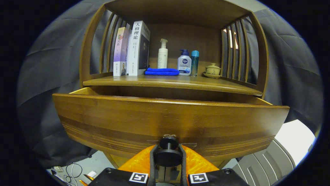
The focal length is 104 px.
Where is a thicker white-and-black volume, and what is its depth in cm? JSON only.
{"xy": [138, 48], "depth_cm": 32.4}
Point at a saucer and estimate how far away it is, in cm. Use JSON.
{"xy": [212, 76], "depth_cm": 45.7}
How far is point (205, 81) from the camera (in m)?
0.29
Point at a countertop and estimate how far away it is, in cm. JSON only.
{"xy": [168, 82], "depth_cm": 22.8}
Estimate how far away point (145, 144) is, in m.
0.15
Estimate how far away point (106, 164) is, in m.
0.57
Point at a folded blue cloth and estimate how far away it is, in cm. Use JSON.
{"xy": [162, 71], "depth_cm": 39.6}
